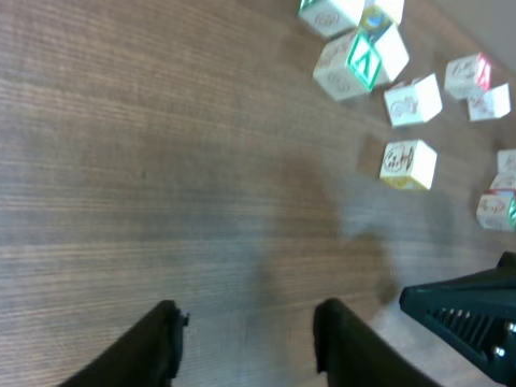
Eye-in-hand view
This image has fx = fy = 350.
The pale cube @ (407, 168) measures 4.2 cm across.
